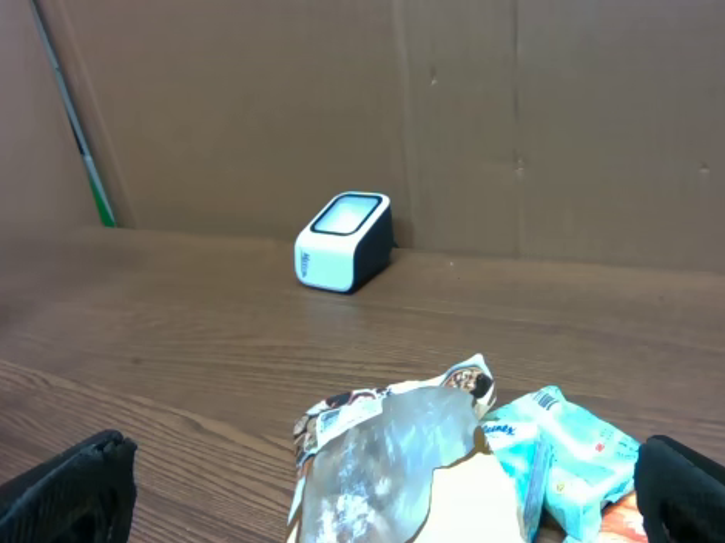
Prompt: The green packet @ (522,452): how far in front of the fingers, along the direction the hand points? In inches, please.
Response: Roughly 5.6 inches.

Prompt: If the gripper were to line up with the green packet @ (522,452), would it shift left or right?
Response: I'm going with right.

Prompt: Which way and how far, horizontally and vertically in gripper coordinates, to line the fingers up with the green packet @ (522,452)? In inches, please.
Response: The gripper should go 2.7 inches right and 5.3 inches down.

